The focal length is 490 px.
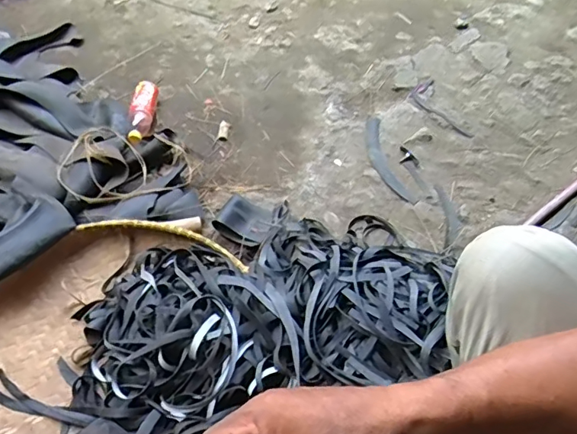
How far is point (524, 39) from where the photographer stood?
4.481 ft

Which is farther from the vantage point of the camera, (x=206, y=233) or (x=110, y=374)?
(x=206, y=233)

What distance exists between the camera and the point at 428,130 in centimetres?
117.4

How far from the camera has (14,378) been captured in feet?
2.590

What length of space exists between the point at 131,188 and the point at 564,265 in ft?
3.120

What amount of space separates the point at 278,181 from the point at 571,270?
781 mm

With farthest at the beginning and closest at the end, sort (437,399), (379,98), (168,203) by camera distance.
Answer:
(379,98) → (168,203) → (437,399)

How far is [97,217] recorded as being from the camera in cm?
104.9

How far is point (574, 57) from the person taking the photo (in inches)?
54.03

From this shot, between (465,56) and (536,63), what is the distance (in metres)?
0.200

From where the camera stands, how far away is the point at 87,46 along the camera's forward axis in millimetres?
1334

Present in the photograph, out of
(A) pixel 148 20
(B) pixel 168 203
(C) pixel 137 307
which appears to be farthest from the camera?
(A) pixel 148 20

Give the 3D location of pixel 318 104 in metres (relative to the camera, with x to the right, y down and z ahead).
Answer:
(0.075, -0.280, 1.252)

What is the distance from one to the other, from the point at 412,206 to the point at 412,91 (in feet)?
1.106

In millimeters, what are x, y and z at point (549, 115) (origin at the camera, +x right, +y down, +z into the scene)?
(652, -252, 1232)

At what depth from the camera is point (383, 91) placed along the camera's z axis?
125.5 cm

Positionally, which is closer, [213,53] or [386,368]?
[386,368]

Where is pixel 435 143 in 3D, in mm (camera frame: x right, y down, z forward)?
(345, -170, 1158)

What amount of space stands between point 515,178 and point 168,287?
0.801m

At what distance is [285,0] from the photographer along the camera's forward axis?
144.2 cm

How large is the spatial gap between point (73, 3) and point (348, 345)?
121.0 cm

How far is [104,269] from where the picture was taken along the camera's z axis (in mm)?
917
